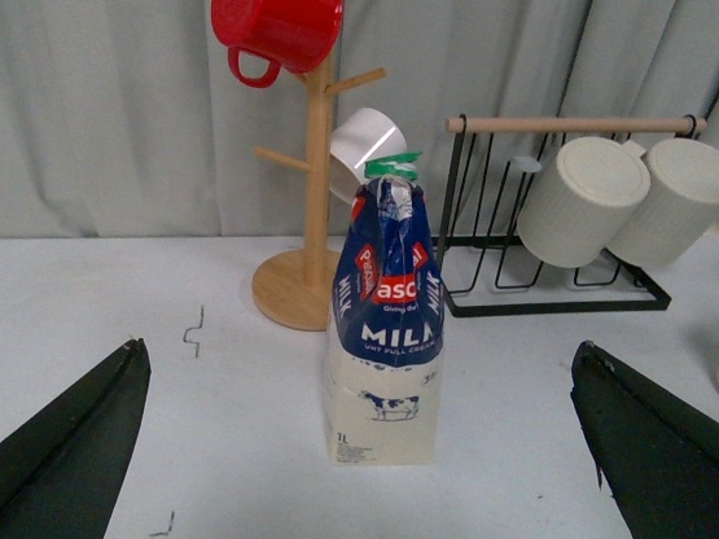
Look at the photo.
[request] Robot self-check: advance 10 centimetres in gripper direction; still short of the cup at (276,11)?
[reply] yes
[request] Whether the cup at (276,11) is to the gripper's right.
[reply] no
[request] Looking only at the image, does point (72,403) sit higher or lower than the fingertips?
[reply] lower
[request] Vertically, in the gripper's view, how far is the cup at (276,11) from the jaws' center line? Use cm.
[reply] 2.8 up
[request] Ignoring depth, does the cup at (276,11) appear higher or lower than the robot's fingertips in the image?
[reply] higher
